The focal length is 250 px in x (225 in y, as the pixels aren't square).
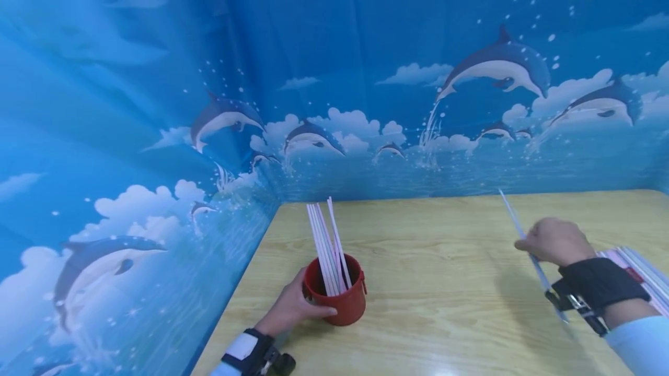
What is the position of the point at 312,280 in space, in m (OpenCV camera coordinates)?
(-0.042, 0.184, 0.445)

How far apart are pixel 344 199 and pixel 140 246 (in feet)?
1.64

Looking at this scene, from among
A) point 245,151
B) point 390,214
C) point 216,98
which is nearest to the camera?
point 216,98

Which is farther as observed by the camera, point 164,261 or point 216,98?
point 216,98

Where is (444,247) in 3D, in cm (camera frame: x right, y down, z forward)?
(24.6, 14.9, 56.3)

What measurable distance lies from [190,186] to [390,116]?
0.45 meters

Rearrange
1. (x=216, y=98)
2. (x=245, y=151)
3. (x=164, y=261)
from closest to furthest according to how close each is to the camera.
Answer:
1. (x=164, y=261)
2. (x=216, y=98)
3. (x=245, y=151)

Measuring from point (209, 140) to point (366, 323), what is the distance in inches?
20.00

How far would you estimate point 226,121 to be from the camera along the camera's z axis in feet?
1.77

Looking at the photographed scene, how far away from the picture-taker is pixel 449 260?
0.53 meters

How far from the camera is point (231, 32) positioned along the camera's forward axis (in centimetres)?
45.8

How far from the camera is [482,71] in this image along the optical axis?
45.3 cm

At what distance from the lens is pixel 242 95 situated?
1.793ft

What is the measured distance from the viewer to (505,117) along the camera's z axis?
1.675 feet

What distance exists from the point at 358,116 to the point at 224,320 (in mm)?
538

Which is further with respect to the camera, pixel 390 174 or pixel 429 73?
pixel 390 174

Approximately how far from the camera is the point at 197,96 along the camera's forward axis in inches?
18.36

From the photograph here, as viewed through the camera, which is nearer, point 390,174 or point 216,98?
point 216,98

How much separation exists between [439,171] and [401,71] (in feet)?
0.97

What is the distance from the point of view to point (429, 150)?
58.7 centimetres

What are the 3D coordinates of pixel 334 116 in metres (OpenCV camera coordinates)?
(-0.002, -0.177, 0.549)

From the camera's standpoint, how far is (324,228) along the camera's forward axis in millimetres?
455

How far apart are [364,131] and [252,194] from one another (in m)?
0.35
